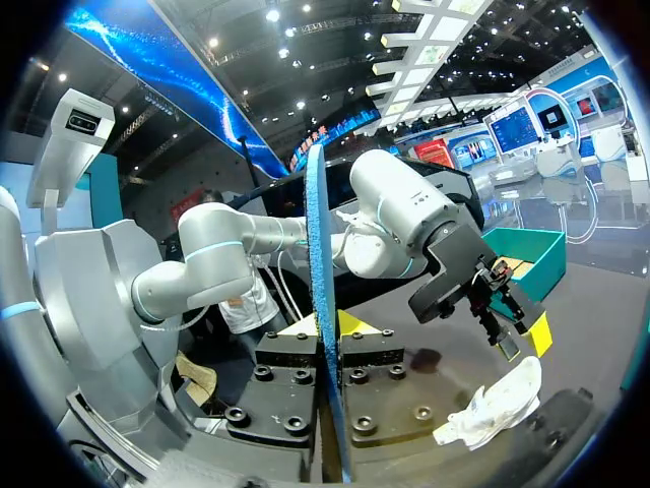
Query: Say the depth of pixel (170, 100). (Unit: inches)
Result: Pixel (170, 100) sits about 134.9 inches away.
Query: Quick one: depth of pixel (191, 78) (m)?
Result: 3.298 metres.
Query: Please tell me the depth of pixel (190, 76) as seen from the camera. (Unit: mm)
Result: Approximately 3232 millimetres.
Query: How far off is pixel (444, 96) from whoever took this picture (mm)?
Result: Close to 5865 millimetres.
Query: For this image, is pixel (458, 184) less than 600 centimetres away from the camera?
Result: yep
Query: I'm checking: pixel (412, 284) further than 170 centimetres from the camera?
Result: nope
